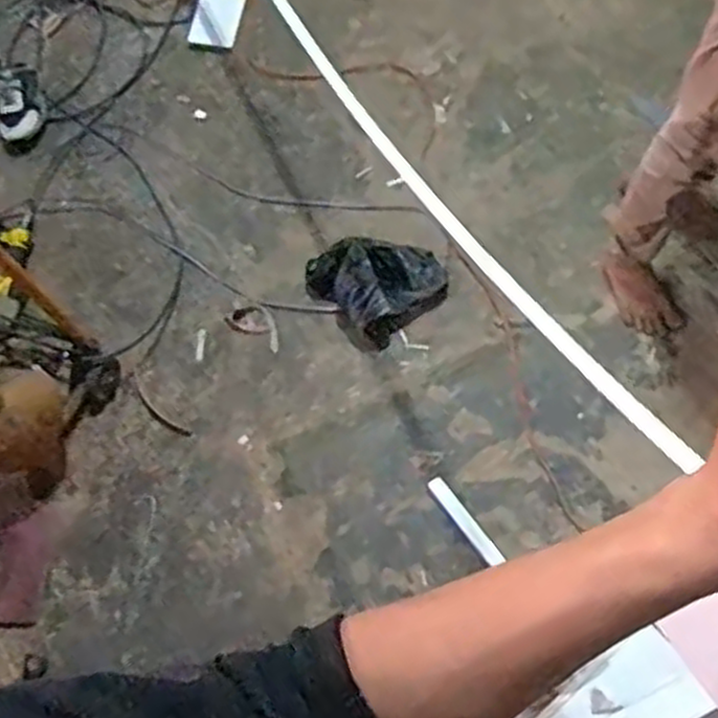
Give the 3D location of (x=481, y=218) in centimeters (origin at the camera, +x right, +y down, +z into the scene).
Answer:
(28.9, -33.0, 189.6)

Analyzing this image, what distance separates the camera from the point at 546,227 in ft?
6.202

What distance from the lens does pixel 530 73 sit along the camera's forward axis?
85.16 inches

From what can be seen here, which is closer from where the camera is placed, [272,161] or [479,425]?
[479,425]

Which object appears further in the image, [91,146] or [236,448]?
[91,146]

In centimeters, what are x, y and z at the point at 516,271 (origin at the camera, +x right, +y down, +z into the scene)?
(35.7, -19.8, 182.7)

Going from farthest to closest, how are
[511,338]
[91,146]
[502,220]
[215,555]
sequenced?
[91,146]
[502,220]
[511,338]
[215,555]

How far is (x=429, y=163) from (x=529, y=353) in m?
0.541

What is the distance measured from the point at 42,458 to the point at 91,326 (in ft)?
0.990

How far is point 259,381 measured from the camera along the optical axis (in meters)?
1.717

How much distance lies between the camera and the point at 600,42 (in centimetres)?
218.6

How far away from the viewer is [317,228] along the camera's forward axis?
1.930m

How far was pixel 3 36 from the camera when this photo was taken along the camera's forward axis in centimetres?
230.2

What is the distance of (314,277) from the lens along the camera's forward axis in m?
1.795

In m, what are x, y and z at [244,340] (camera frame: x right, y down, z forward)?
(-0.250, -0.040, 1.766)

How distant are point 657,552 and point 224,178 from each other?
1869mm

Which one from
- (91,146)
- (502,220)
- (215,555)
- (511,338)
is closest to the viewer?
(215,555)

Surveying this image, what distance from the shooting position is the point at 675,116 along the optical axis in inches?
52.43

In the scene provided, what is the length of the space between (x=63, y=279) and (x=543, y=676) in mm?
1710

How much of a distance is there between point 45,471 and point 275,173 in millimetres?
916

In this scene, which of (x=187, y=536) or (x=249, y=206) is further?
(x=249, y=206)

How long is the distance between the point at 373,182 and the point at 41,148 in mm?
879

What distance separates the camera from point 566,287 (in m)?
1.810
